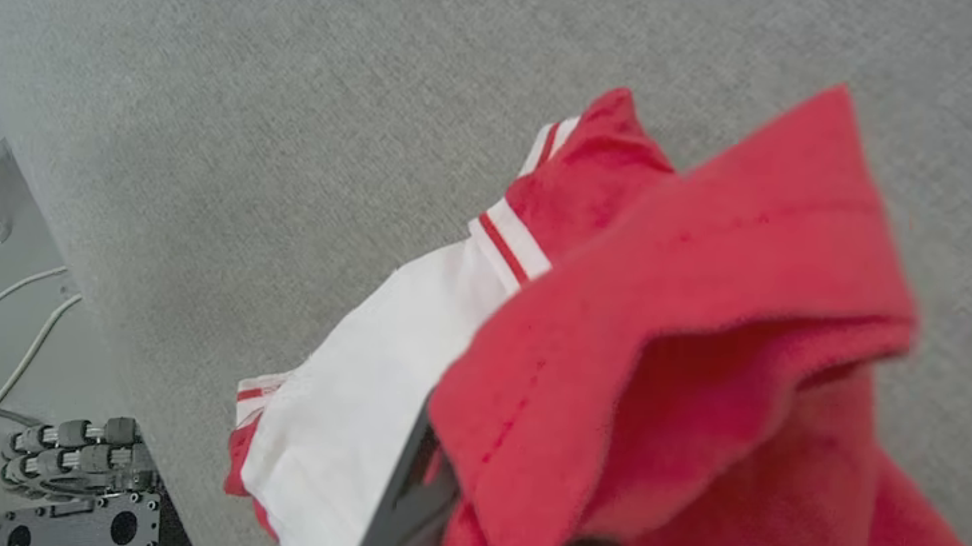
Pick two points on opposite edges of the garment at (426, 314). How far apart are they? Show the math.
Real size ≈ 17.0 cm
Opposite edges: (263, 525), (588, 107)
Size in pixels = sqrt((588 - 263)^2 + (525 - 107)^2) = 529 px
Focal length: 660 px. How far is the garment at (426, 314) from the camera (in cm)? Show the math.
Distance from the camera = focal length * real size / size in pixels = 660 * 17.0 / 529 = 21.2 cm
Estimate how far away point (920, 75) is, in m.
0.20
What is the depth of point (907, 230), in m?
0.18
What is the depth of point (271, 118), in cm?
27.7
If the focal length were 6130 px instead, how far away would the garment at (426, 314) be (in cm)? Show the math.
Distance from the camera = focal length * real size / size in pixels = 6130 * 17.0 / 529 = 197.0 cm
